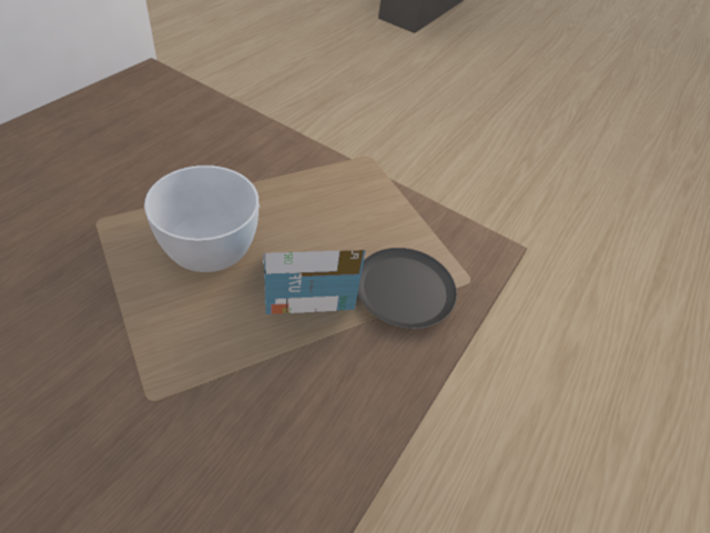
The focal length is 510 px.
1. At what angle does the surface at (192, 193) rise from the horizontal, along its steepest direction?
about 79°
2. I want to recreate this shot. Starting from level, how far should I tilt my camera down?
about 49°
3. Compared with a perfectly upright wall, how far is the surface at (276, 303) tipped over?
about 0°
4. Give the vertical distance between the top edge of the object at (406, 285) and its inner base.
about 0.8 centimeters
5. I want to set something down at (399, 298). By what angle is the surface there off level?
about 0°
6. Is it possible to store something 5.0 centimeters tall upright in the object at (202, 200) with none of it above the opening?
yes
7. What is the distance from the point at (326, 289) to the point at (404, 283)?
about 13.3 centimeters
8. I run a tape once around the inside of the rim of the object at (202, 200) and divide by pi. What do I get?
about 14.0 centimeters
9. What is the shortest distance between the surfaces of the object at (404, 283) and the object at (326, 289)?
about 0.5 centimeters
